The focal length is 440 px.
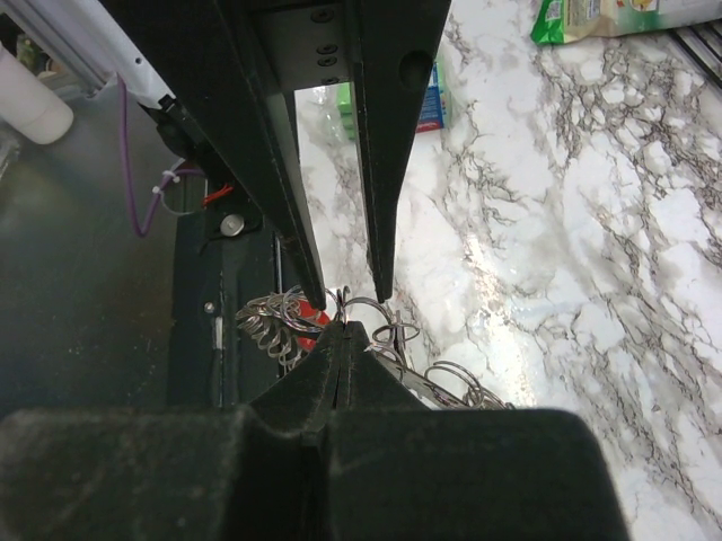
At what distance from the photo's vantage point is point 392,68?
98mm

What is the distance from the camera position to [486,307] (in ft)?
1.348

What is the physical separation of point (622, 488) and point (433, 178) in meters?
0.329

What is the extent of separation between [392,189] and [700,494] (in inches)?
13.93

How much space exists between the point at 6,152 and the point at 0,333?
30.3cm

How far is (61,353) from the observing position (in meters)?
0.506

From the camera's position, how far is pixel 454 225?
455mm

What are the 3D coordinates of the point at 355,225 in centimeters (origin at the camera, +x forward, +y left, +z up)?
(48.4, 0.9, 5.1)

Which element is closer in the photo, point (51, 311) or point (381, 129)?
point (381, 129)

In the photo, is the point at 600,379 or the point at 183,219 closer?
the point at 600,379

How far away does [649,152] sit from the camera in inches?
17.17

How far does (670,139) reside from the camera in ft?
1.433

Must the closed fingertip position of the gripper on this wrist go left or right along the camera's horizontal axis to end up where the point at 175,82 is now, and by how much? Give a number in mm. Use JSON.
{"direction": "left", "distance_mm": 34}

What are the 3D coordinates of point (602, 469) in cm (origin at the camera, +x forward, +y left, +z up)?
(3.1, -1.7, -1.4)

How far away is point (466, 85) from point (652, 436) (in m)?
0.414

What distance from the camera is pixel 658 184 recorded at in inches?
16.55

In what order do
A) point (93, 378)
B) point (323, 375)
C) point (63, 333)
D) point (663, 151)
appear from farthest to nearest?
point (63, 333) → point (93, 378) → point (663, 151) → point (323, 375)

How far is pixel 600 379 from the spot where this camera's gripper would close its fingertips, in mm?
301

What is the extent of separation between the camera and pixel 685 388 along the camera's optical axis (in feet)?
1.132

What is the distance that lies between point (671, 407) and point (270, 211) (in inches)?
14.42

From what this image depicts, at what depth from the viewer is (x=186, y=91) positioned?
0.095m

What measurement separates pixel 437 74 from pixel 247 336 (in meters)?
0.336

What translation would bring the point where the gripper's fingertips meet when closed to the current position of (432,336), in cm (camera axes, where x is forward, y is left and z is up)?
(26.3, -7.0, -3.9)

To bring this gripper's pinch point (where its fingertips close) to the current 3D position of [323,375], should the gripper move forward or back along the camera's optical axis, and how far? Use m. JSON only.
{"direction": "back", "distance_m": 0.053}

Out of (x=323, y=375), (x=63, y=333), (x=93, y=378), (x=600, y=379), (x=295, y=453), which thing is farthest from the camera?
(x=63, y=333)

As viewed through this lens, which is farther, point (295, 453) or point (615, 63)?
point (615, 63)

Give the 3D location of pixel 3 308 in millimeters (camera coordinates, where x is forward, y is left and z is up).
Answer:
(558, 459, -45)
